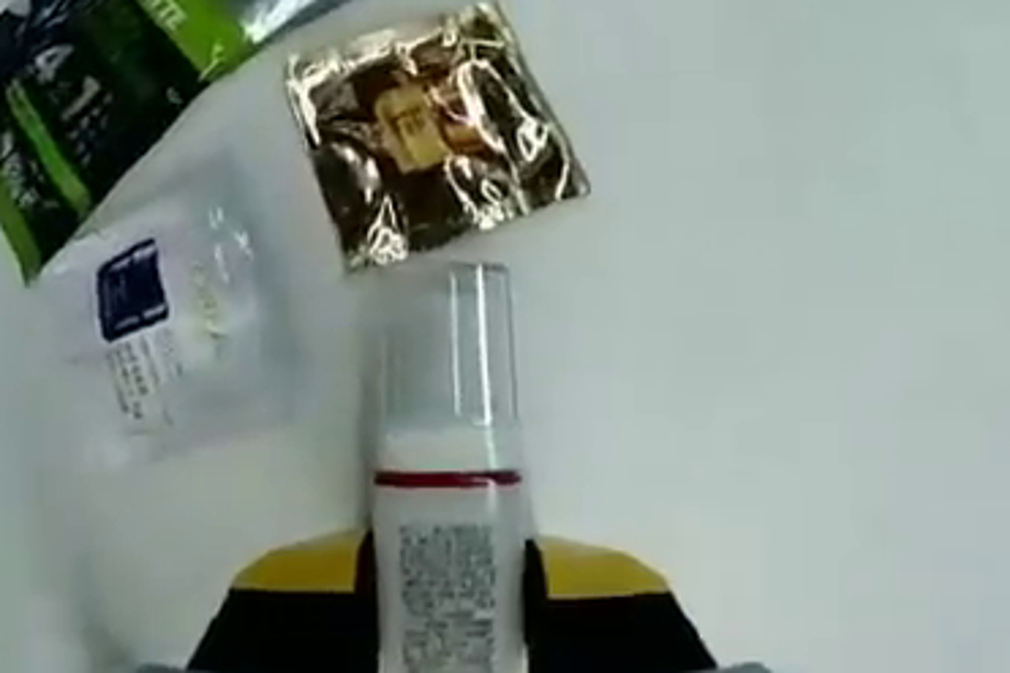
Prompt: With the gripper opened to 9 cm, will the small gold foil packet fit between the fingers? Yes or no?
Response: Yes.

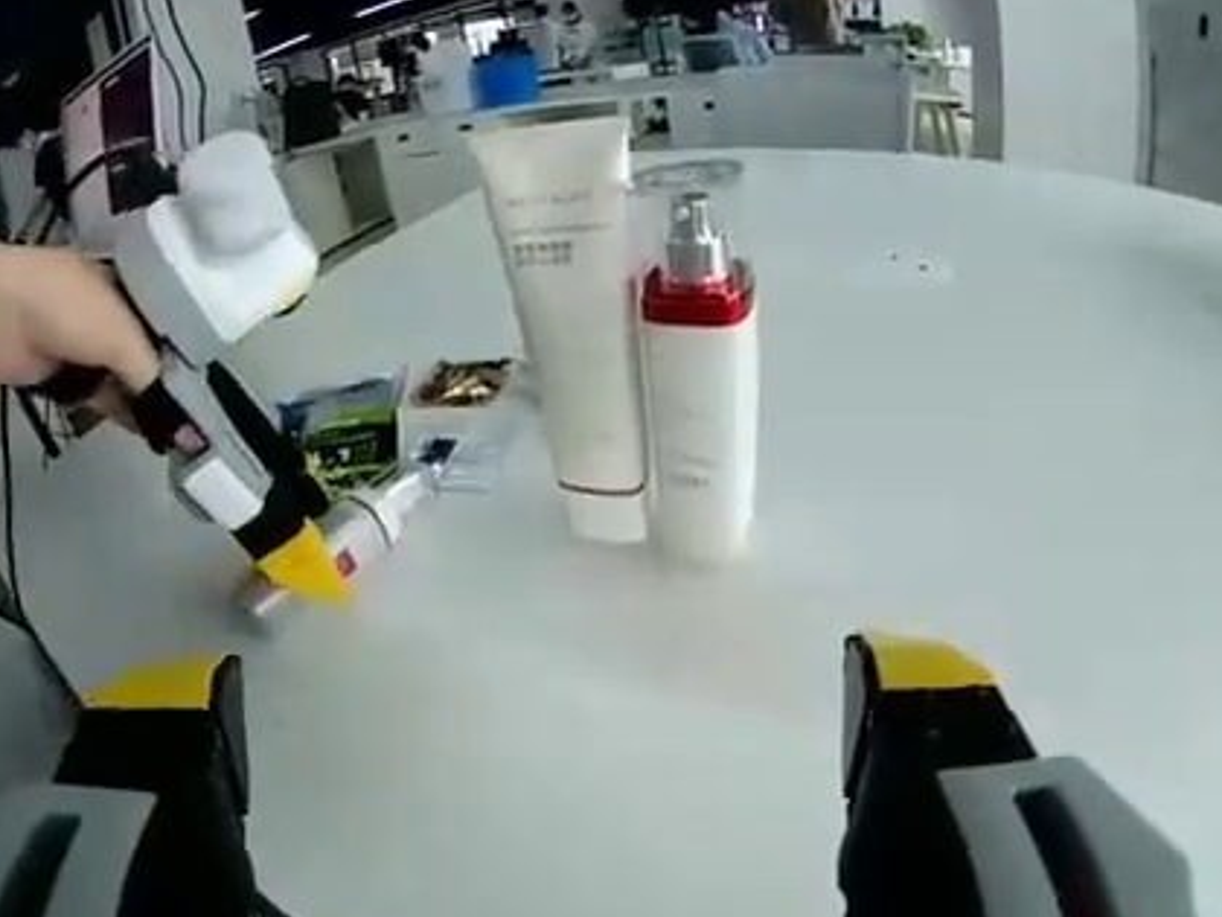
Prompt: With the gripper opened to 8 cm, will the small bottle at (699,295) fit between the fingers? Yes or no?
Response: Yes.

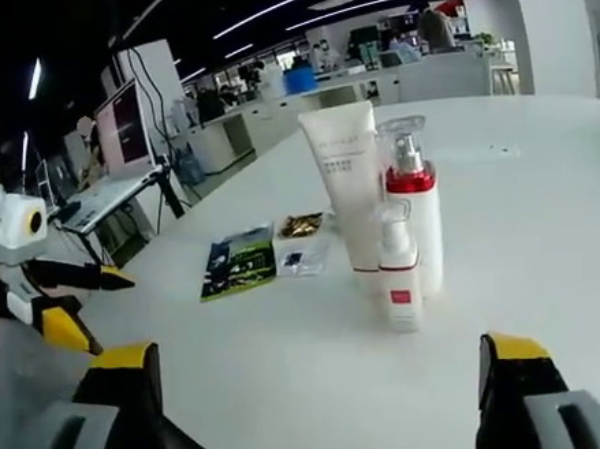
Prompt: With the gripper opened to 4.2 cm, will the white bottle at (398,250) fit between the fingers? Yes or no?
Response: Yes.

